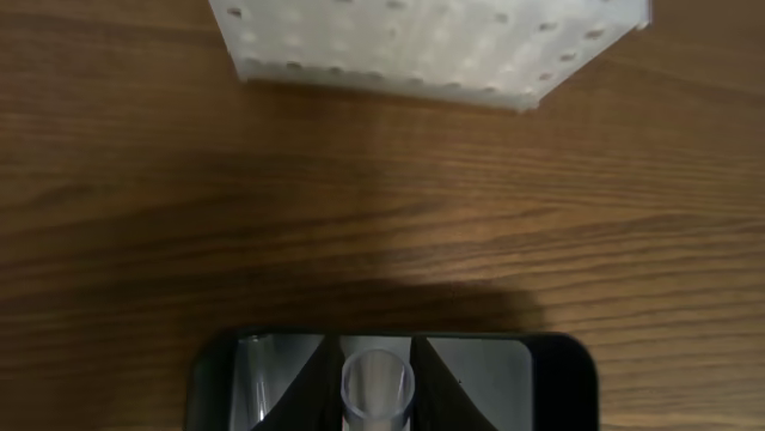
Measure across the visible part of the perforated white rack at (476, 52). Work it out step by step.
True span ≈ 19.3 cm
Opposite edges: (231, 54), (598, 54)
Span in pixels = 598 - 231 = 367 px
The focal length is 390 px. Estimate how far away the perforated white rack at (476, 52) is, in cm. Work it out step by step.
Distance = focal length * true span / span in pixels = 390 * 19.3 / 367 = 20.5 cm
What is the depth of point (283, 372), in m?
0.202
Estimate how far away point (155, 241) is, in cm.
20.7
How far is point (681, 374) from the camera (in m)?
0.239
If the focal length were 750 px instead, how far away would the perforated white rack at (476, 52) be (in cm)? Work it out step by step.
Distance = focal length * true span / span in pixels = 750 * 19.3 / 367 = 39.4 cm
